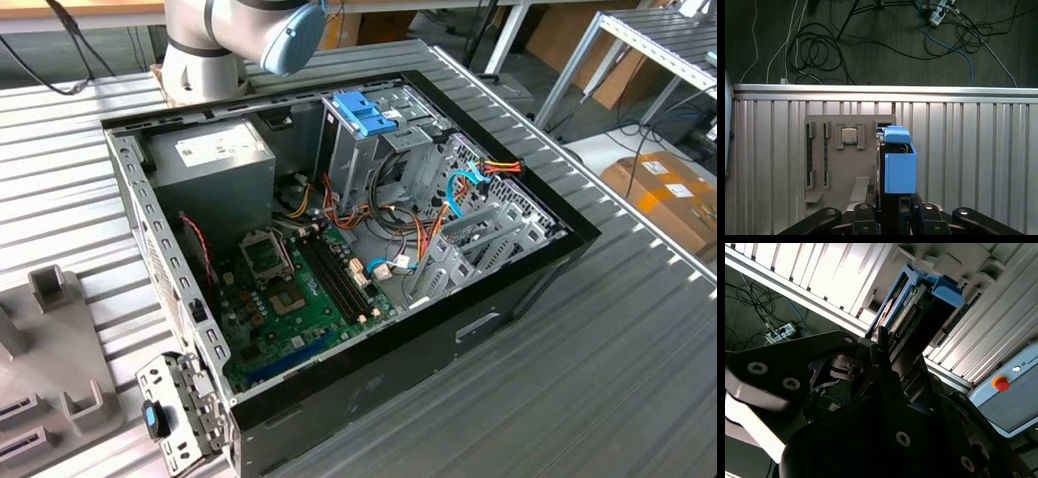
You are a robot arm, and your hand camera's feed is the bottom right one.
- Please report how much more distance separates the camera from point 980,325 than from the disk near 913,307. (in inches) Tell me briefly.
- Approximately 12.6 inches.
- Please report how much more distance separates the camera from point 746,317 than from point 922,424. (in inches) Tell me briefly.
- Approximately 49.1 inches.
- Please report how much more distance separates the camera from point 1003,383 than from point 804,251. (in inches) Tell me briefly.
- Approximately 3.2 inches.
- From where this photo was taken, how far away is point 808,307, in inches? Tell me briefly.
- I'd estimate 17.1 inches.
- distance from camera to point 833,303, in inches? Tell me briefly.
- Point 833,303 sits about 17.0 inches away.
